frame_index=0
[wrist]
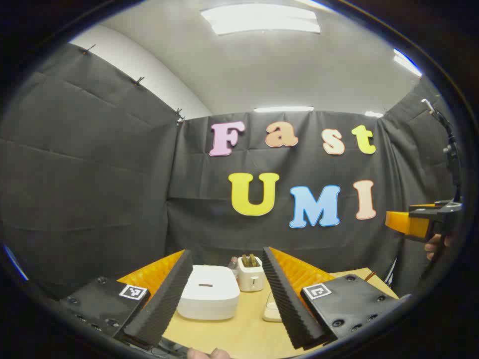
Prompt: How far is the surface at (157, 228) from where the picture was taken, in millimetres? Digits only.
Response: 1046

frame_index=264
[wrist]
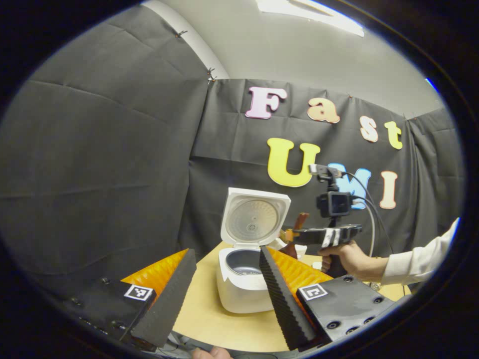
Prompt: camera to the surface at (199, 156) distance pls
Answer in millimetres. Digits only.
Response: 1107

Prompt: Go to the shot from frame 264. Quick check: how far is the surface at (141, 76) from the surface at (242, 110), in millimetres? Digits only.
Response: 781

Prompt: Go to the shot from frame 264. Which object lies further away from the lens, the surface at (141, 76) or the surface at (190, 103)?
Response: surface at (190, 103)

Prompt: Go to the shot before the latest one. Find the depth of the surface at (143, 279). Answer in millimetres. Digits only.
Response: 72

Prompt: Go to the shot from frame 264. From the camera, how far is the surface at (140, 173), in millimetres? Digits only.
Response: 688

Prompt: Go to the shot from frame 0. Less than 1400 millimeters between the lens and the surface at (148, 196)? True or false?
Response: true

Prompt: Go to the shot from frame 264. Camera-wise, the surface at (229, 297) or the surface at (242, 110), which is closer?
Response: surface at (229, 297)

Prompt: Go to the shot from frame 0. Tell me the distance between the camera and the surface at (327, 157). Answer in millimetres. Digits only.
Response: 1072

